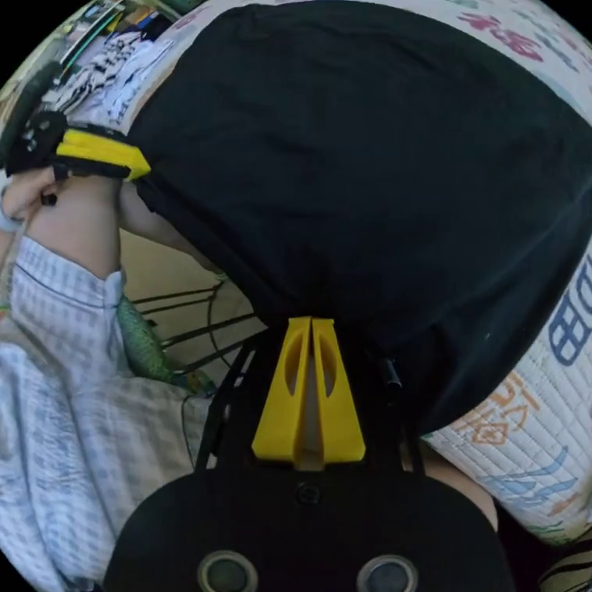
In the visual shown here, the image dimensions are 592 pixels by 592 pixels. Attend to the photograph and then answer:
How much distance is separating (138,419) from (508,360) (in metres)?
0.310

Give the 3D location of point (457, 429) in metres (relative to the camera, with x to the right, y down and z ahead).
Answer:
(0.127, 0.102, 0.121)

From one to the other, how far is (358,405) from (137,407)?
0.225 metres

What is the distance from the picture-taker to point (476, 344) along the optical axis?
106 mm

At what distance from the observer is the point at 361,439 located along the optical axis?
0.055 meters

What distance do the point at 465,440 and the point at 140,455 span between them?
276 mm

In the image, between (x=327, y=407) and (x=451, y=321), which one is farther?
(x=451, y=321)

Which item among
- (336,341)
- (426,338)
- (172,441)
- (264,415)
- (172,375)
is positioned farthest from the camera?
(172,375)

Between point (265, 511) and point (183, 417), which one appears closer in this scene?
point (265, 511)

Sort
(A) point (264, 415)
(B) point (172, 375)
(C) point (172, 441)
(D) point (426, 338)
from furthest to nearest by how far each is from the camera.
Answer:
1. (B) point (172, 375)
2. (C) point (172, 441)
3. (D) point (426, 338)
4. (A) point (264, 415)

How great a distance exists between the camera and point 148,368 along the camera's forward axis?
0.230m

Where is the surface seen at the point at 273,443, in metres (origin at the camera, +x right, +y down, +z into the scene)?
(-0.007, 0.044, 0.056)

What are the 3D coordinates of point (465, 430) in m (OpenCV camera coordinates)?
(0.132, 0.101, 0.116)

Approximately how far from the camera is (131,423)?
15.0 centimetres

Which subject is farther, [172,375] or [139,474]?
[172,375]

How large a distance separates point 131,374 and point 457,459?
0.382 metres

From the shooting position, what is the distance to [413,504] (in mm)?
32

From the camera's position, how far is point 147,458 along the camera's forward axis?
0.130 metres

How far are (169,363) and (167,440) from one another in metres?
0.108

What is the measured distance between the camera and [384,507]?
0.108 ft

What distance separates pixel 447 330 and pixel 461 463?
0.476 feet

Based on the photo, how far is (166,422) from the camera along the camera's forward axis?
176mm

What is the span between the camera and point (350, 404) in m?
0.066
